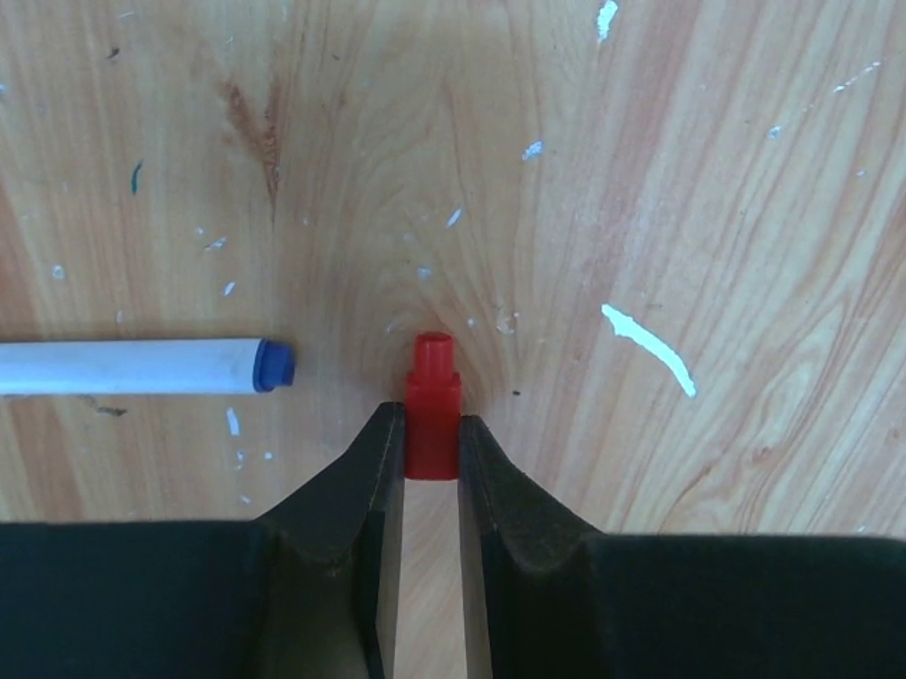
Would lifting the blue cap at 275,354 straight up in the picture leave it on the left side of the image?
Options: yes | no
yes
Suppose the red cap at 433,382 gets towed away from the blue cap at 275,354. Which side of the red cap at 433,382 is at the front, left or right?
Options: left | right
right
